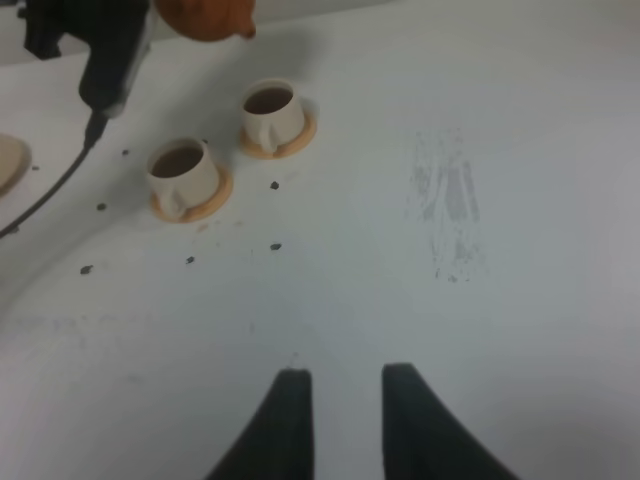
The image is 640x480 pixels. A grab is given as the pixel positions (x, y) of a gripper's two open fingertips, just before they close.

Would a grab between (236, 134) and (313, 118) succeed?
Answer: Yes

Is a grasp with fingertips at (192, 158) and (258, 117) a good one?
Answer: No

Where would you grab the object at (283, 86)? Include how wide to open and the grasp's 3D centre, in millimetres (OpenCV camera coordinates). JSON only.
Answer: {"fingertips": [[239, 142], [306, 103]], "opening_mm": 75, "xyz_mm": [-42, -113, 564]}

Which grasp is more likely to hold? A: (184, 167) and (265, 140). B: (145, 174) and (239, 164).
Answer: B

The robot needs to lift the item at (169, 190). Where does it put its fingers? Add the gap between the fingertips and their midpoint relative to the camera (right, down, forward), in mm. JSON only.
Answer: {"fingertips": [[145, 203], [229, 166]], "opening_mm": 79, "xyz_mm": [-114, -52, 529]}

